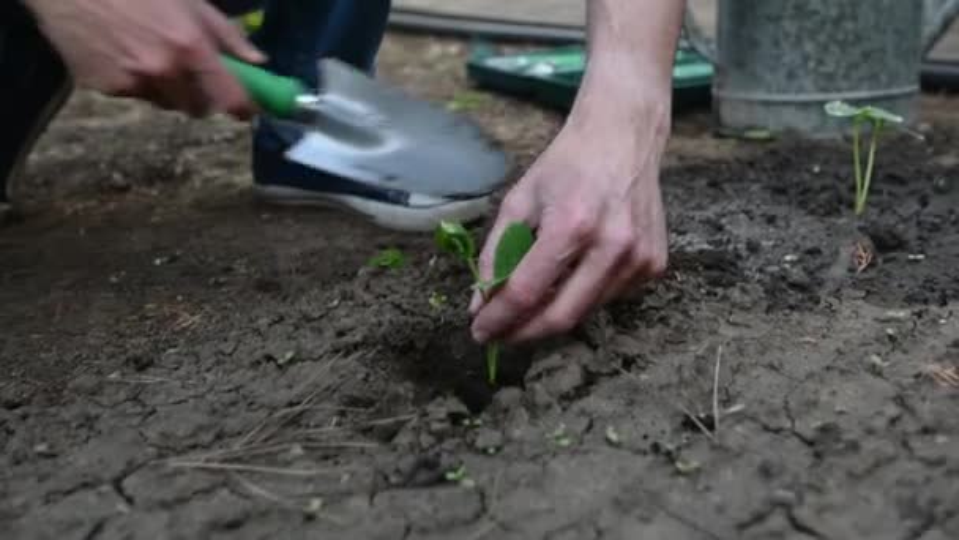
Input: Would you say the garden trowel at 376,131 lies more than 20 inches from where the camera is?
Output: yes
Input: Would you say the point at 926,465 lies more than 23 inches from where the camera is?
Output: yes
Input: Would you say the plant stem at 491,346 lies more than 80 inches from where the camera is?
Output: no
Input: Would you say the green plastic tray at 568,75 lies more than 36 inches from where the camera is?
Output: yes
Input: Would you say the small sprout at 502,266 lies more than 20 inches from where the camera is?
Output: yes
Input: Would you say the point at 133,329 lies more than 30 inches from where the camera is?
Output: yes
